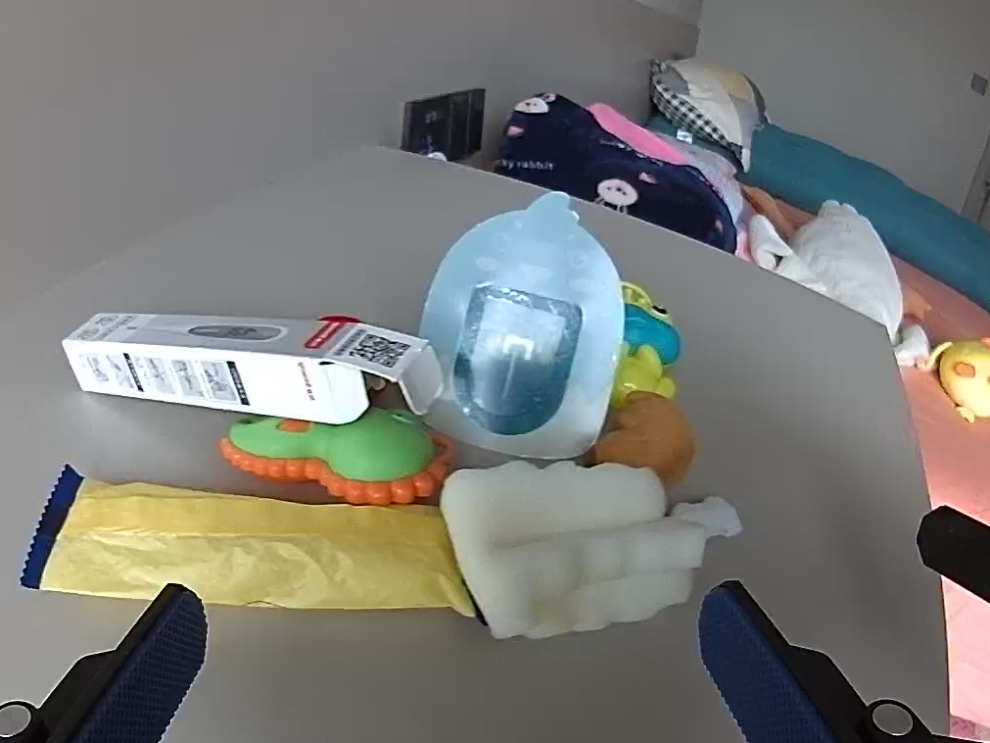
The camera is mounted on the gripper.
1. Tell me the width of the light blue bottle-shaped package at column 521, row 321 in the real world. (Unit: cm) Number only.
7.9
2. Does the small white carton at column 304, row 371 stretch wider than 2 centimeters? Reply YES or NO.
YES
